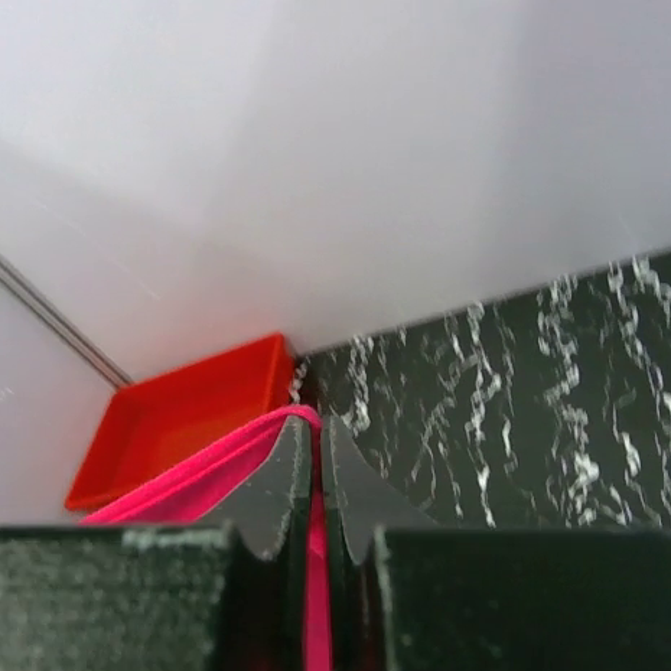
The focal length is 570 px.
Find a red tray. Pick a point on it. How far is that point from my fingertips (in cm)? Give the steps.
Where the fingertips would meet: at (316, 426), depth: about 14.9 cm
Red tray: at (162, 419), depth: about 120.0 cm
Forward = object depth - fingertip depth = 120.0 - 14.9 = 105.1 cm
Right of the fingertips: about -34.0 cm
Down from the fingertips: about 12.2 cm
Distance = sqrt(forward^2 + right^2 + down^2) = sqrt(105.1^2 + (-34.0)^2 + 12.2^2) = 111.1 cm
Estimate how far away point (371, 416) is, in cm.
91.8
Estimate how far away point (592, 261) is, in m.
0.888
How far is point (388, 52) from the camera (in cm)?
70.0
